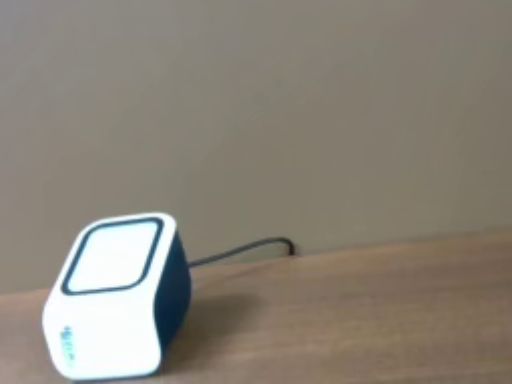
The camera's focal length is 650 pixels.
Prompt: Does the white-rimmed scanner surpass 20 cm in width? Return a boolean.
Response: False

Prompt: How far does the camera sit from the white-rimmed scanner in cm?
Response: 47.4 cm

